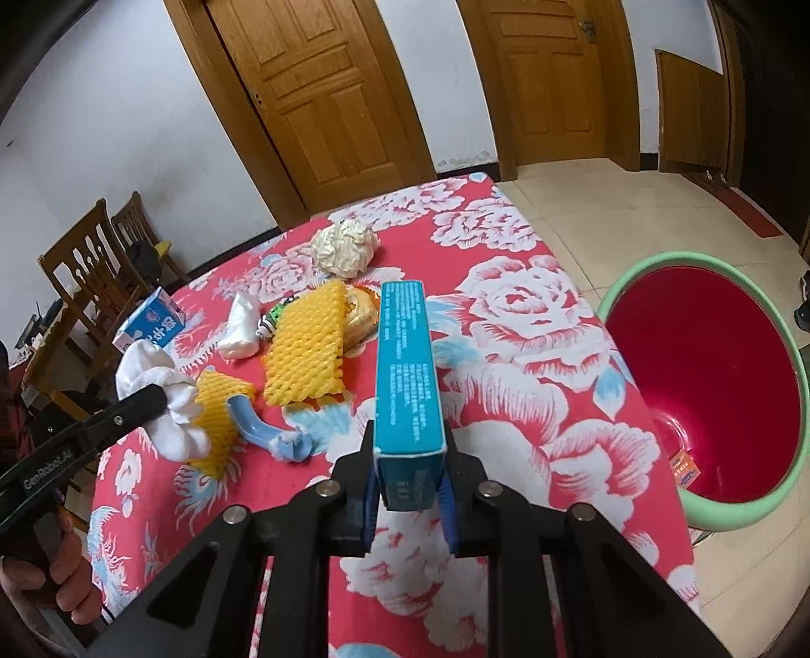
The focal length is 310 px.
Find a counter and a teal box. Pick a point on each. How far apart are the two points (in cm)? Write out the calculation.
Counter: at (582, 384), depth ≈ 14.8 cm
Teal box: at (405, 364), depth ≈ 10.4 cm
Offset in the image plane ≈ 9.7 cm
Depth offset = 14.8 - 10.4 = 4.4 cm
Straight-line distance = √(offset in the image plane² + depth offset²) = √(9.7² + 4.4²) = 10.7 cm
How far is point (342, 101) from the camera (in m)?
1.30
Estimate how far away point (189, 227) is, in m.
1.59
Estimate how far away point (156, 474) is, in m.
0.20
